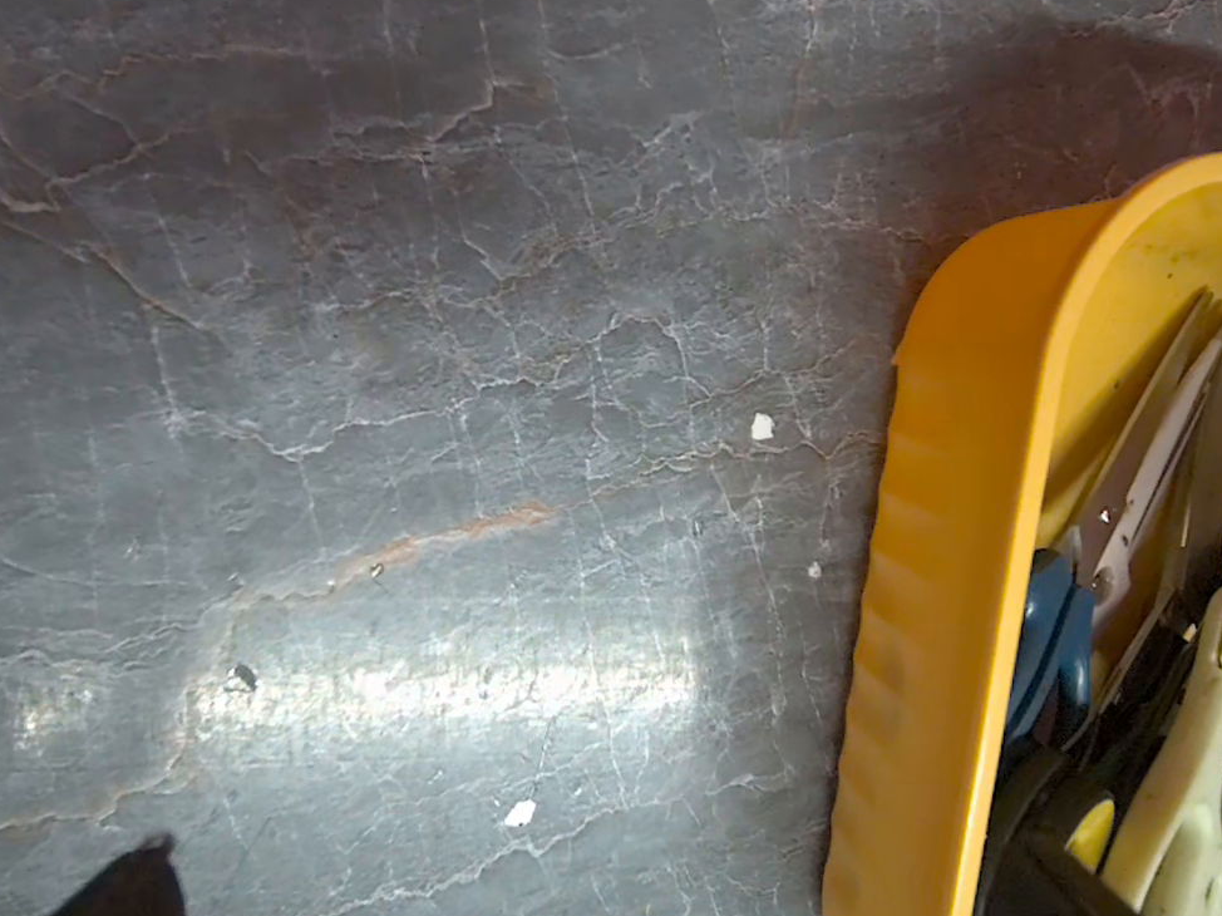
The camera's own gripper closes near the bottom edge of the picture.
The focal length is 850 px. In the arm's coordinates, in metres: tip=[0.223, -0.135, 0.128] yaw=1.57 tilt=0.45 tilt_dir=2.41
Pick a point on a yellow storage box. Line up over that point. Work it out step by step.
Yellow storage box: pixel (1050, 310)
Where the gripper would land: (437, 559)
Offset right in the picture ≈ 0.119 m
Offset up in the picture ≈ 0.057 m
Picture right, in the arm's axes = (cos(yaw), sin(yaw)) = (cos(1.57), sin(1.57)) = (0.001, 1.000)
Picture up, in the arm's axes = (-sin(yaw), cos(yaw)) = (-1.000, 0.001)
Move = offset right × picture right + offset up × picture up = 0.119 × (0.001, 1.000) + 0.057 × (-1.000, 0.001) = (-0.057, 0.119) m
Target = tip + move = (0.223, -0.135) + (-0.057, 0.119) = (0.166, -0.016) m
Distance to move = √((-0.057)² + 0.119²) = 0.132 m
Lined up before the move (within 0.02 m)? 0.132 ≥ 0.02, so no
